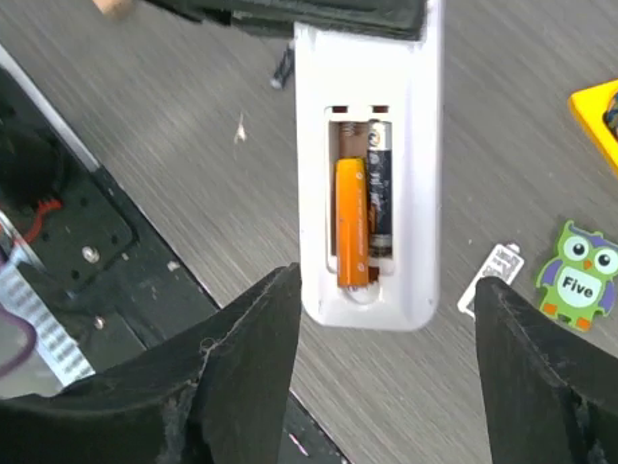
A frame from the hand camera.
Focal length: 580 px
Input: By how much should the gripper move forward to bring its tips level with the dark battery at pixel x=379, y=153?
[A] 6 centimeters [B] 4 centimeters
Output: [A]
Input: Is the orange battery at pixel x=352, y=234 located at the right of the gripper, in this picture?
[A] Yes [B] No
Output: [B]
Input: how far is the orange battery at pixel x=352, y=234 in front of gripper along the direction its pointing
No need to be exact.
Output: 4 centimeters
